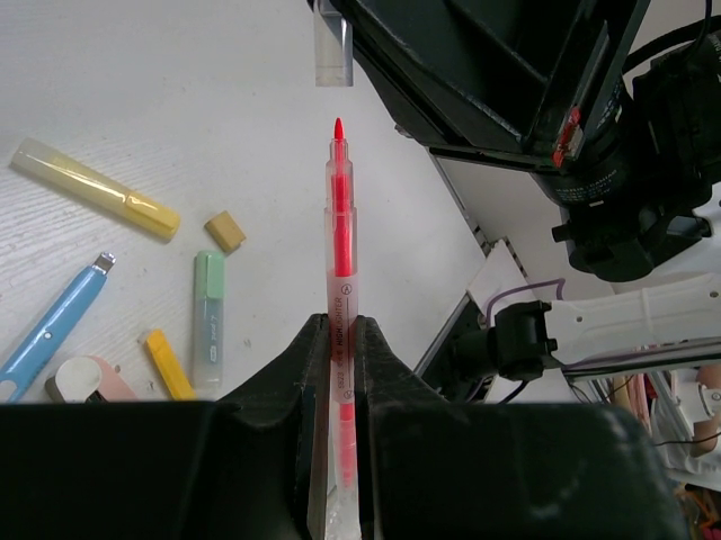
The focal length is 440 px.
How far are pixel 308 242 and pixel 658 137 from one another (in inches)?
13.39

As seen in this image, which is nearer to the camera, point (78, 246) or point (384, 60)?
point (384, 60)

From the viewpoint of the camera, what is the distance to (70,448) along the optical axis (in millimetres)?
32

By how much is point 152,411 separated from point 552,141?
0.147 m

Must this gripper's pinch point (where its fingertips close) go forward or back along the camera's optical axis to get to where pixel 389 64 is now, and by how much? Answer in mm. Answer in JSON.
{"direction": "back", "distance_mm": 23}

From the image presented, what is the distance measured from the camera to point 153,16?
0.424 m

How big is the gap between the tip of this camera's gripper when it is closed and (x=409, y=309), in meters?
0.430

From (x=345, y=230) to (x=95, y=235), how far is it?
283mm

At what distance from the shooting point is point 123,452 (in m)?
0.032

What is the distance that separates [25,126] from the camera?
12.52 inches

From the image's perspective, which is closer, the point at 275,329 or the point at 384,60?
the point at 384,60

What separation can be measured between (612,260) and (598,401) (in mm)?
826

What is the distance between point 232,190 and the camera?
1.414 feet

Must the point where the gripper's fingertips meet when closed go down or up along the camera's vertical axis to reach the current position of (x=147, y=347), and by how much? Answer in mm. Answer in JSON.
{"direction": "down", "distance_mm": 38}

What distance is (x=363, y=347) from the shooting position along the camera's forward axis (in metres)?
0.110

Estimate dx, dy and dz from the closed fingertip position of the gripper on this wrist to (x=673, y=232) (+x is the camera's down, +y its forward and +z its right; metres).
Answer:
(-0.042, 0.102, 0.184)

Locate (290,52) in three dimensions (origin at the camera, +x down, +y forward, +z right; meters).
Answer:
(-0.284, 0.555, -0.093)

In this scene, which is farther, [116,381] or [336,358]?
[116,381]

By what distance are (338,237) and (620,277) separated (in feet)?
0.717

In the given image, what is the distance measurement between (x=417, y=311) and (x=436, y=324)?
0.042 m

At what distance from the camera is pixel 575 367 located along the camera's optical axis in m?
0.812

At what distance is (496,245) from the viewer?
0.798m

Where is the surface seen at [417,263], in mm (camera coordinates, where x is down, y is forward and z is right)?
(-17, 616, 75)

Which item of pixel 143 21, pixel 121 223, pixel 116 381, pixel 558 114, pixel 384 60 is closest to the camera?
pixel 384 60

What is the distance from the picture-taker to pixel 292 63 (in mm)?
552

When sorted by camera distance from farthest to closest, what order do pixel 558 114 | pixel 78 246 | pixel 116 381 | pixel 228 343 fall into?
1. pixel 228 343
2. pixel 78 246
3. pixel 116 381
4. pixel 558 114

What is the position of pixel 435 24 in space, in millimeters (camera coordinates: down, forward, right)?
(-72, 124, 20)
